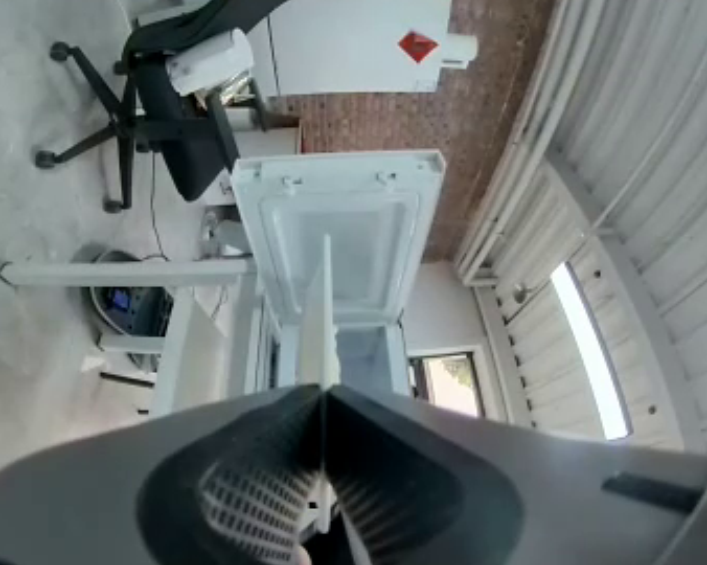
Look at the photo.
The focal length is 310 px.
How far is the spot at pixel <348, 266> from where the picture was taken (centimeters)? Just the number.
45.5

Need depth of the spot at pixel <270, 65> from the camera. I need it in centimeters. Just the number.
118.3

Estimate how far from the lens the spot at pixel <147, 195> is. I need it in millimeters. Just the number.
1242

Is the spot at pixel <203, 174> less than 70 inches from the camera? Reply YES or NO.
YES

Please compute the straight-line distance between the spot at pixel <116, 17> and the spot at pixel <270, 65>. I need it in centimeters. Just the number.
72.0

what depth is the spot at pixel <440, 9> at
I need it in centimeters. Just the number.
103.6

